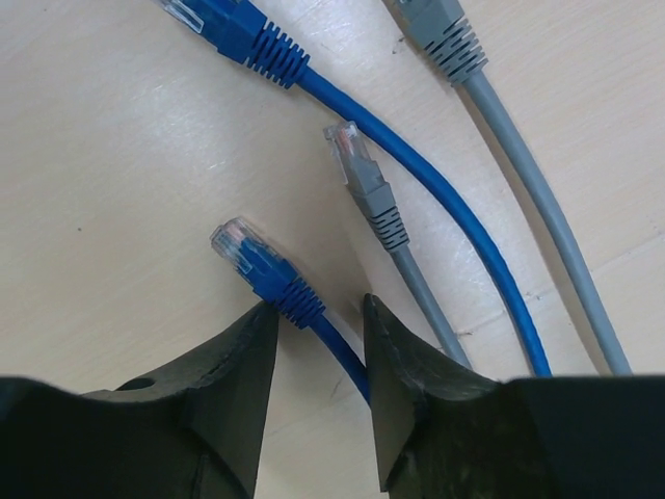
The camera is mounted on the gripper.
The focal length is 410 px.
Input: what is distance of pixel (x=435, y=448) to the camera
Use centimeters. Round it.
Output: 6 centimeters or so.
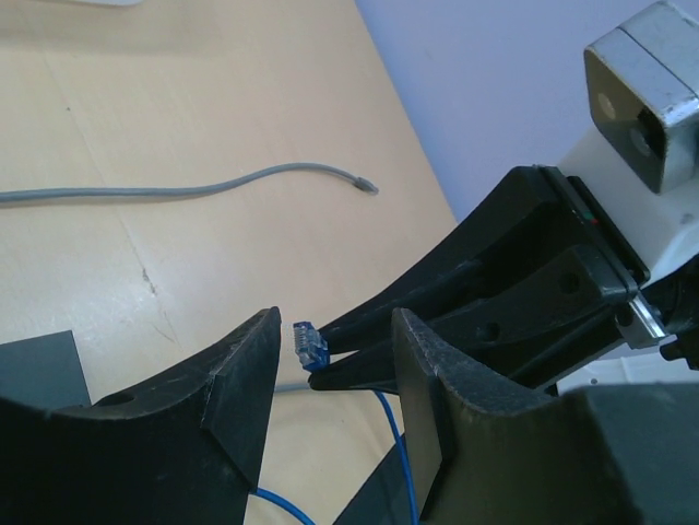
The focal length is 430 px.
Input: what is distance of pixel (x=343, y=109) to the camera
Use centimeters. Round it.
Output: 62 centimeters or so.
